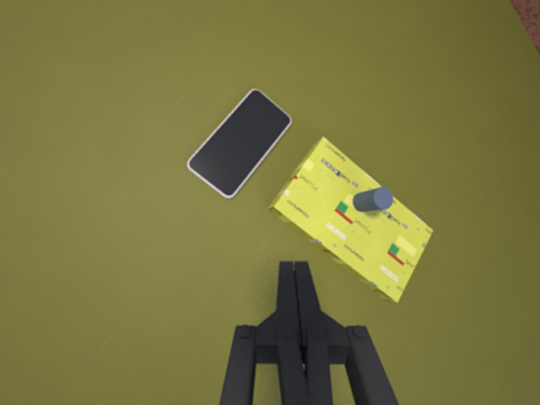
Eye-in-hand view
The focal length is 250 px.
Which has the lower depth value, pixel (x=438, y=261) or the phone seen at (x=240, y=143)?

the phone seen at (x=240, y=143)

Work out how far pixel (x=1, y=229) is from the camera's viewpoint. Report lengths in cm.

25.5 centimeters

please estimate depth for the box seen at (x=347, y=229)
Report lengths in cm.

32.2 centimeters

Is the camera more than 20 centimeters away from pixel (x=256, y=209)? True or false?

true

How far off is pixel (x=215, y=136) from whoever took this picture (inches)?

12.4 inches

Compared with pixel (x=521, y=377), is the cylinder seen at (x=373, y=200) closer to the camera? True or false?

true

